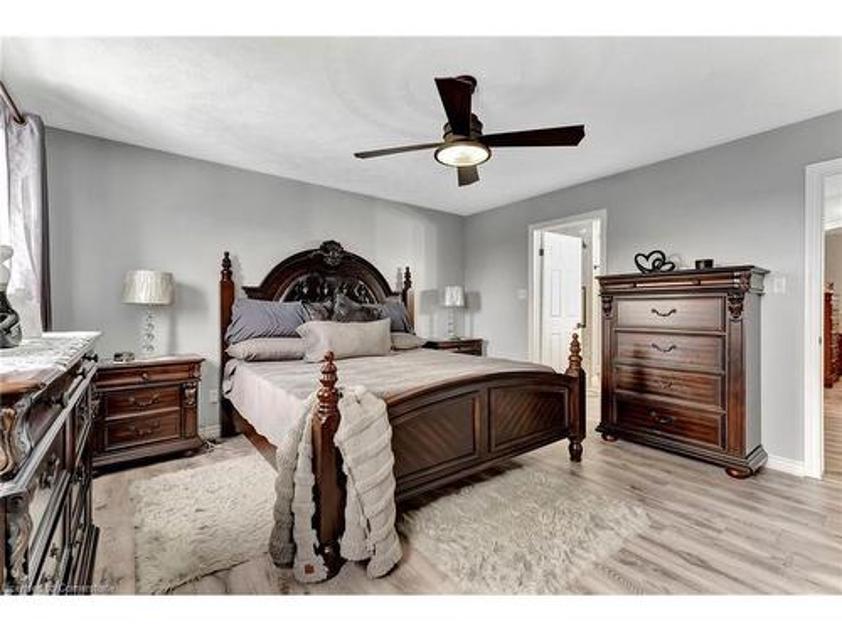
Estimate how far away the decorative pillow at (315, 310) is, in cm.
353.7
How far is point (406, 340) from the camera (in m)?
3.726
